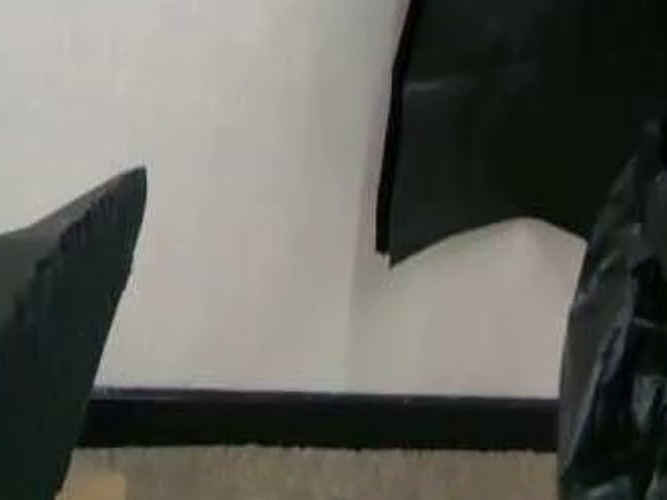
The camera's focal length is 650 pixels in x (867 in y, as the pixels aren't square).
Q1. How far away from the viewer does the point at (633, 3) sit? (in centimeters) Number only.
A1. 49.6

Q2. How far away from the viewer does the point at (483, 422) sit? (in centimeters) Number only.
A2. 70.4

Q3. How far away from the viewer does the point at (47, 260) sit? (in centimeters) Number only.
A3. 9.3

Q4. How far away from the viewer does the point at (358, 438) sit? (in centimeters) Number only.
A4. 68.3

